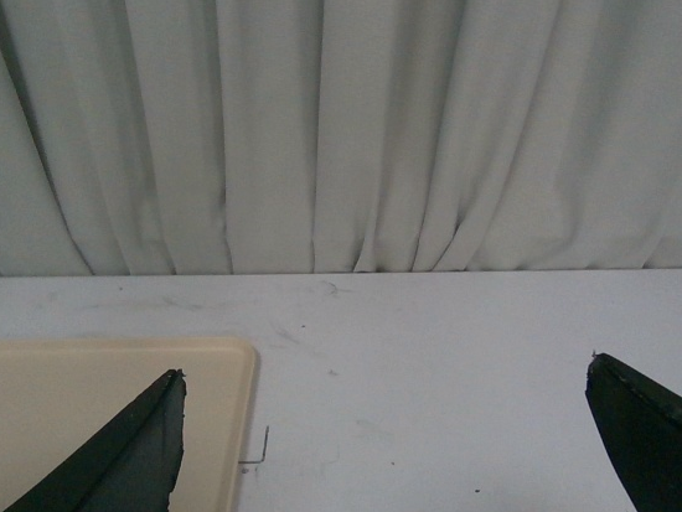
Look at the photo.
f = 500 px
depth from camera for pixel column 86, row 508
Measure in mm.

Depth: 64 mm.

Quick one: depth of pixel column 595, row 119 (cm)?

I'd estimate 53.3 cm.

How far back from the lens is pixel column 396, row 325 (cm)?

Pixel column 396, row 325 sits about 55.7 cm away.

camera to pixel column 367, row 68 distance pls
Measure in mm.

Close to 471 mm.

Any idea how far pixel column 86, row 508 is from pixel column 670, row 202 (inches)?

About 26.6 in, straight-line.

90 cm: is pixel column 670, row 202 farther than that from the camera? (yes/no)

No

